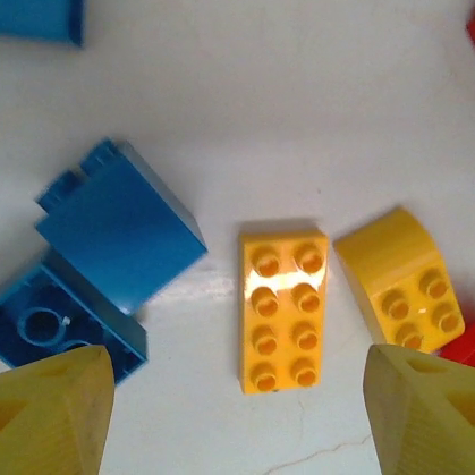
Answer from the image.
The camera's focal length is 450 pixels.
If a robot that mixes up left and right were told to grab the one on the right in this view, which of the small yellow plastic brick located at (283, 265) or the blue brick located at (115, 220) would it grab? the blue brick
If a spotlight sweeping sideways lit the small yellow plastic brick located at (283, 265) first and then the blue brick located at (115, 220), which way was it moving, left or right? left
